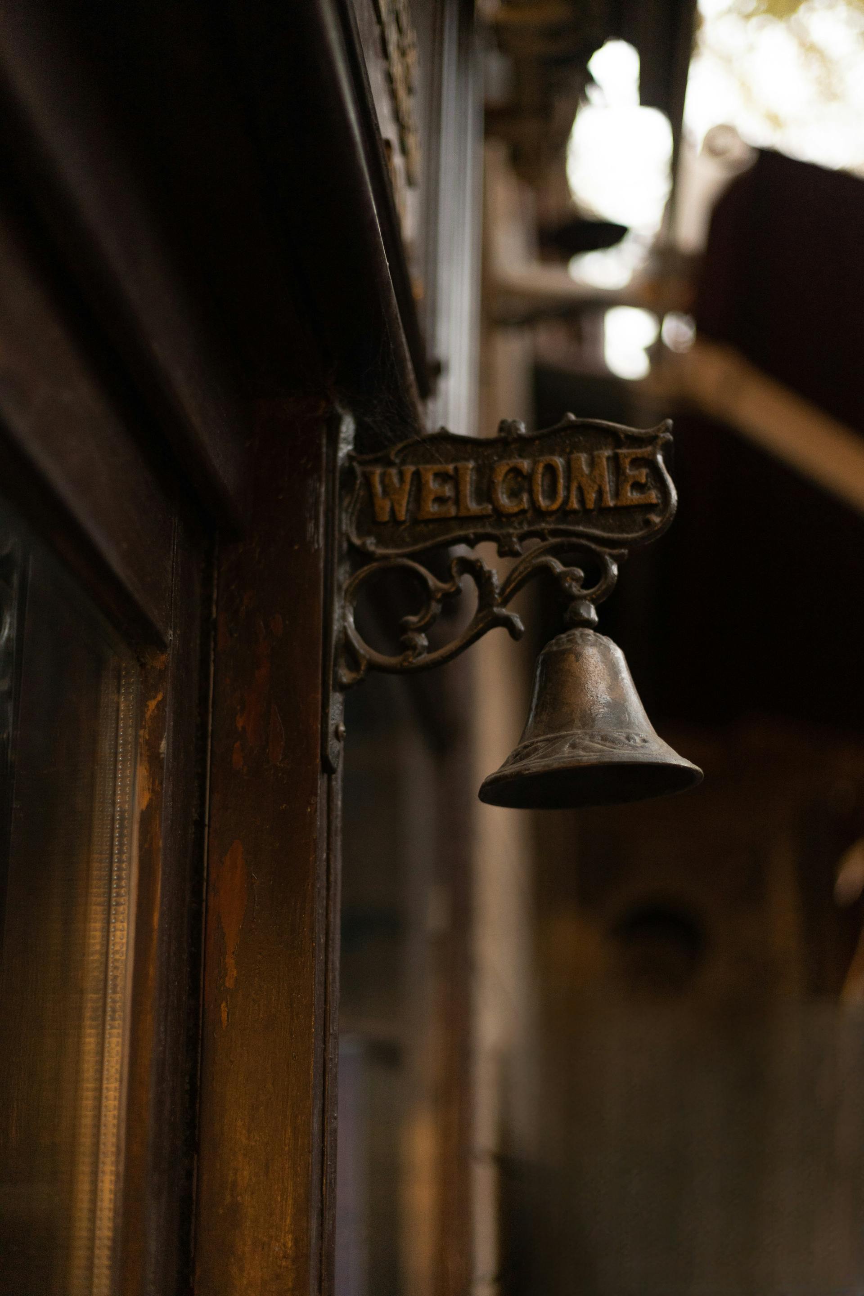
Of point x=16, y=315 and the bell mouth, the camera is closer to point x=16, y=315.
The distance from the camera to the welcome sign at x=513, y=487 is 90 centimetres.
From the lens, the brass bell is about 88 centimetres away.
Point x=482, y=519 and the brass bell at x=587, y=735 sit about 12 centimetres from each other.
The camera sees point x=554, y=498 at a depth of 90 centimetres.
